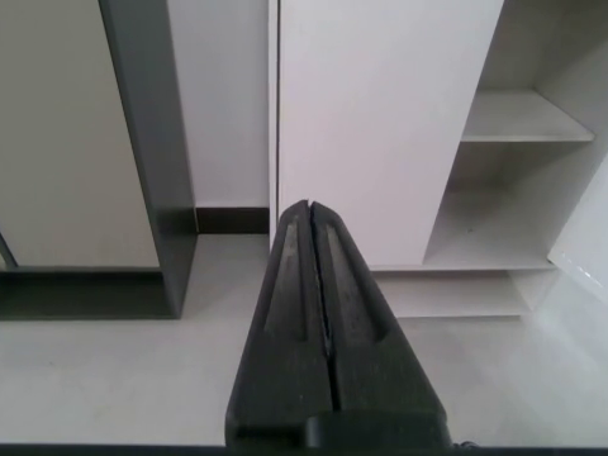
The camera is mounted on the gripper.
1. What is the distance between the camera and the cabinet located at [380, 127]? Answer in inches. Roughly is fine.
23 in
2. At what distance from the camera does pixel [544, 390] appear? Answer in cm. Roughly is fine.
77 cm
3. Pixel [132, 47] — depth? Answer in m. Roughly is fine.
0.54 m
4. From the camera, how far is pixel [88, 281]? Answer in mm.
821 mm
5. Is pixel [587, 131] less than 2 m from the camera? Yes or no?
yes
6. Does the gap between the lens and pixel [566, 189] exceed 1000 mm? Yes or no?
no
